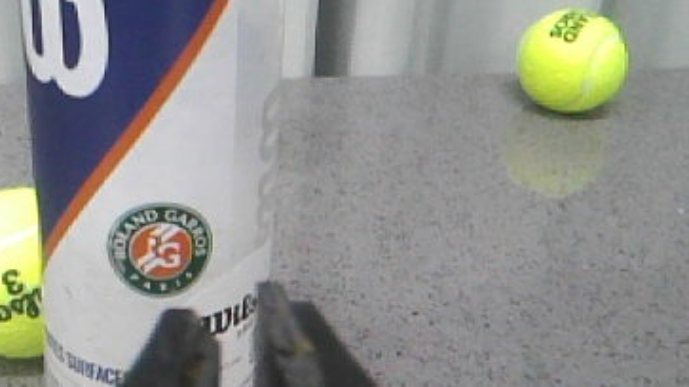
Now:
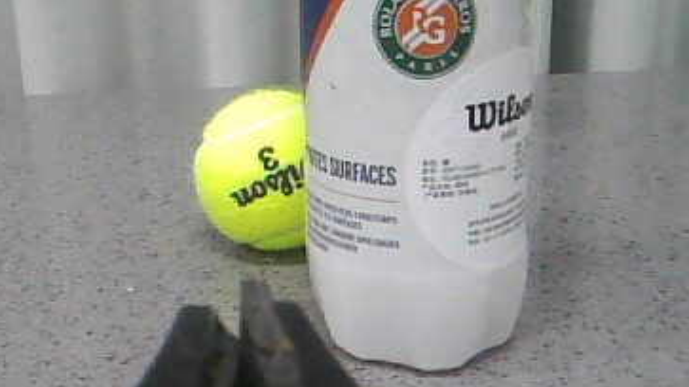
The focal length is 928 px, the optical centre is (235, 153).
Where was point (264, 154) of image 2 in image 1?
[8, 277]
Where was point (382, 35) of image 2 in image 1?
[116, 256]
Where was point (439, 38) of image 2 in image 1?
[174, 262]
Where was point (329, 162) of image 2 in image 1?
[65, 354]
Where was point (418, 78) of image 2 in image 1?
[153, 297]
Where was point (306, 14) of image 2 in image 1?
[39, 209]
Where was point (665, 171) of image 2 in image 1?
[404, 227]
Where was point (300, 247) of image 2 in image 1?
hidden
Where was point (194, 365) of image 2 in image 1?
on the gripper
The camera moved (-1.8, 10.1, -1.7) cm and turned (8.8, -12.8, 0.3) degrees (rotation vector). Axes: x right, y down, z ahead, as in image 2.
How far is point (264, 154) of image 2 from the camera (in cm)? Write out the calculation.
Match in image 1: (8, 277)
Lens distortion: small
Corrected for the turn = (8, 277) rotated by (-8.8, 12.8, -0.3) degrees = (217, 422)
Shift in y = 422 − 154 = 268 px
Pixels from centre = 422 − 153 = 269 px
Depth = (focal length × move down − pixels from centre × move ahead) / shift = (928 × 10.1 − 269 × (-1.7)) / 268 = (9372.8 − (-457.3)) / 268 = 9830.1 / 268 = 36.7 cm
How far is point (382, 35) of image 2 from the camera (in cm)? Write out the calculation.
Match in image 1: (116, 256)
Lens distortion: small
Corrected for the turn = (116, 256) rotated by (-8.8, 12.8, -0.3) degrees = (325, 404)
Shift in y = 404 − 35 = 369 px
Pixels from centre = 404 − 153 = 251 px
Depth = (focal length × move down − pixels from centre × move ahead) / shift = (928 × 10.1 − 251 × (-1.7)) / 369 = (9372.8 − (-426.7)) / 369 = 9799.5 / 369 = 26.6 cm
